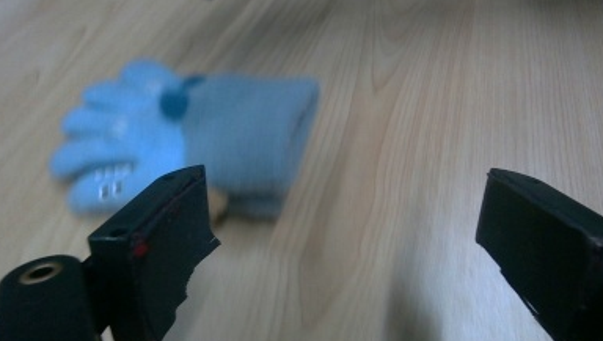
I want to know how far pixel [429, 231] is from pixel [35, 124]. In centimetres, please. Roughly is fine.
That's roughly 22cm.

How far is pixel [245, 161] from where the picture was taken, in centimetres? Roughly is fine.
That's 14cm.

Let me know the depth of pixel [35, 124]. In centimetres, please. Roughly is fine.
The camera is 20cm from pixel [35, 124].

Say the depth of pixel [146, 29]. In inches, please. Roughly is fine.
Close to 10in.

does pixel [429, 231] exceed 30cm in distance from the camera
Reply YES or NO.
NO.

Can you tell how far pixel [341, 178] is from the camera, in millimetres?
159mm, roughly.

